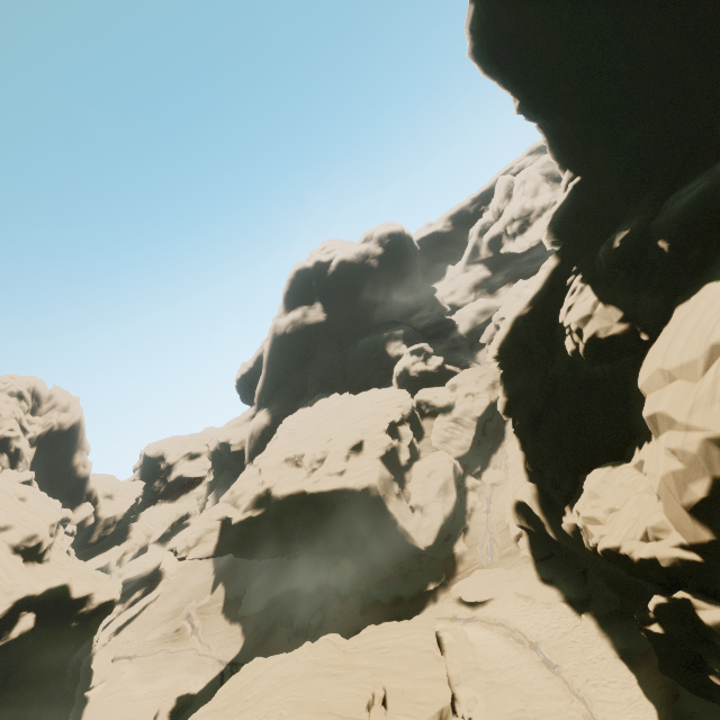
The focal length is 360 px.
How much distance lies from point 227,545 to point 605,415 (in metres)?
43.4

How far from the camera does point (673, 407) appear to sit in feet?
41.6

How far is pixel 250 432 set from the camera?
244 feet

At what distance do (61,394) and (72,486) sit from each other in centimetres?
1893

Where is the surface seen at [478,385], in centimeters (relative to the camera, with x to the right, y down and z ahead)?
(1712, 365, 5194)

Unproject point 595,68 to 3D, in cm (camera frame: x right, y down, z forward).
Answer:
(1078, -1336, 1647)

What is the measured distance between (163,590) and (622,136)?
8654 cm

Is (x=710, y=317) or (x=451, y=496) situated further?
(x=451, y=496)

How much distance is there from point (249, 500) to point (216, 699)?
20.0 metres

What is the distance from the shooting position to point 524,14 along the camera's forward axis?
57.0 feet

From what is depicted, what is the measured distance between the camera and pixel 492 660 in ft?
77.0

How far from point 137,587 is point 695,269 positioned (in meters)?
88.9

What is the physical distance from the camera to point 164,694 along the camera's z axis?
46375mm

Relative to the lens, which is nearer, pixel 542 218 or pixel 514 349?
pixel 514 349

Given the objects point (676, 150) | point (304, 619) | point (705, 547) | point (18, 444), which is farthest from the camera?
point (18, 444)

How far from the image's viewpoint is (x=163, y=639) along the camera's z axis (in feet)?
182

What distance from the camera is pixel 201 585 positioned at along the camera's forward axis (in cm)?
6309

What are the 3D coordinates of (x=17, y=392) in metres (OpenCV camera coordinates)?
(-61.26, 5.73, 64.38)

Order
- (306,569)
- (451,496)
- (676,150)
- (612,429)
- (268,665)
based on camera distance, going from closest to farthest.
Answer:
(676,150) → (612,429) → (268,665) → (451,496) → (306,569)

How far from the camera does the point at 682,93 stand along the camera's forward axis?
15.6 meters

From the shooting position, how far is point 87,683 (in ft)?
154

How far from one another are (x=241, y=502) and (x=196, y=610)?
96.6 feet

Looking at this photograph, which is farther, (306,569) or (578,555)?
(306,569)
